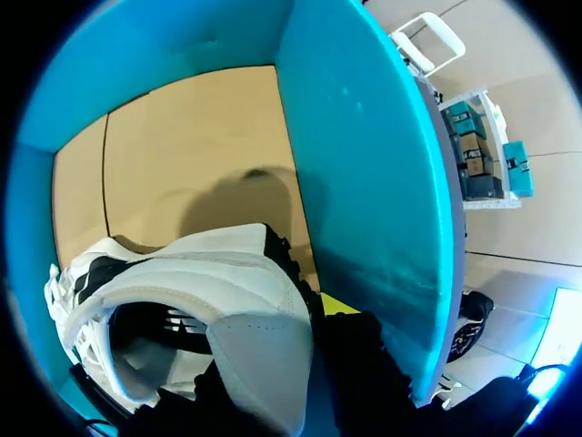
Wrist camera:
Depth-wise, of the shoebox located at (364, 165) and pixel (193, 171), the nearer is the shoebox located at (364, 165).
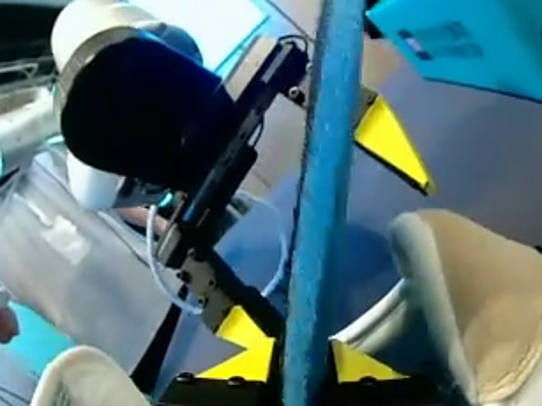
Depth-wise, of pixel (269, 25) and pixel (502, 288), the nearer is pixel (502, 288).
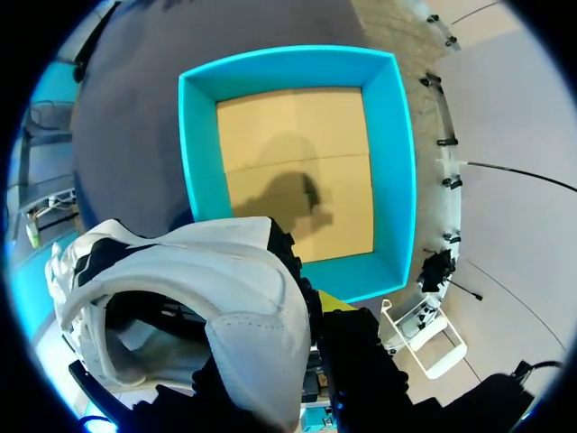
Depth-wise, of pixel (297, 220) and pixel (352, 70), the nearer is pixel (352, 70).
